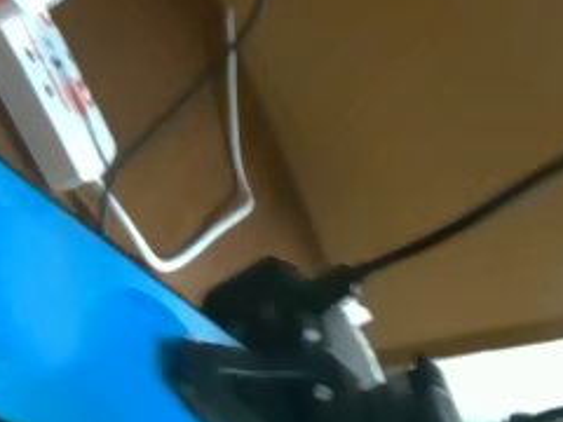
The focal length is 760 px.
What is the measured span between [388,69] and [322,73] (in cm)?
7.1

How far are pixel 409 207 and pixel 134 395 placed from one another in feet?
2.305

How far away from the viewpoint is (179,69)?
0.699m

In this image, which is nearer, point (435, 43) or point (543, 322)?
point (435, 43)

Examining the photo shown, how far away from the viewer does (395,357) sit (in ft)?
3.172

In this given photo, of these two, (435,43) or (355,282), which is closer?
(355,282)

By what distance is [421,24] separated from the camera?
774mm

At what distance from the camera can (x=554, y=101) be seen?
0.763 m

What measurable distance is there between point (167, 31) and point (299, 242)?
0.272m

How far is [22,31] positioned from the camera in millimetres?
466

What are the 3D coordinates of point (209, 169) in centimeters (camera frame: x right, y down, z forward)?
(-6.4, -3.6, 70.2)

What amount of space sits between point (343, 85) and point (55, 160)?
416mm

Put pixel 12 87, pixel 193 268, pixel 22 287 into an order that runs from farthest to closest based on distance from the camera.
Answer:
pixel 193 268, pixel 12 87, pixel 22 287

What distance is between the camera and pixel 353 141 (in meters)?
0.852

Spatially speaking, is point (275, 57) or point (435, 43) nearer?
point (435, 43)

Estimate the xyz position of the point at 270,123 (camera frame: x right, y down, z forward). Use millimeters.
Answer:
(-11, -96, 868)

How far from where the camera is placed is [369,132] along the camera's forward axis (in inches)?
33.12

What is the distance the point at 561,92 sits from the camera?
29.84 inches

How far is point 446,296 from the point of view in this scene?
90.6cm

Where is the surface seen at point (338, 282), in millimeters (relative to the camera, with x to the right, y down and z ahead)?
(24, 30, 311)

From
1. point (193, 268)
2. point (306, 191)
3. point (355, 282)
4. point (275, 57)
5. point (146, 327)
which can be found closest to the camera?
point (146, 327)

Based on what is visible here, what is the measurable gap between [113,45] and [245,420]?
453 mm

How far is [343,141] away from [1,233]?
698mm
